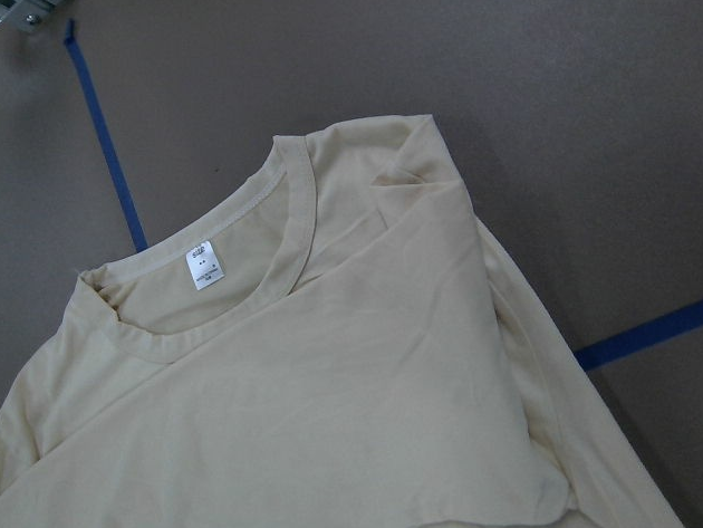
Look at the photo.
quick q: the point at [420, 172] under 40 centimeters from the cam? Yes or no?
Yes.
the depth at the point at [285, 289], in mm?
296 millimeters.
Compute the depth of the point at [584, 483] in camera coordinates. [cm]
22.1 centimeters.
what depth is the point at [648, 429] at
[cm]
22.3 centimeters.
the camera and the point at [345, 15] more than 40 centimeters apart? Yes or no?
No.
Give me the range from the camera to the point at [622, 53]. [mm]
236 millimeters.
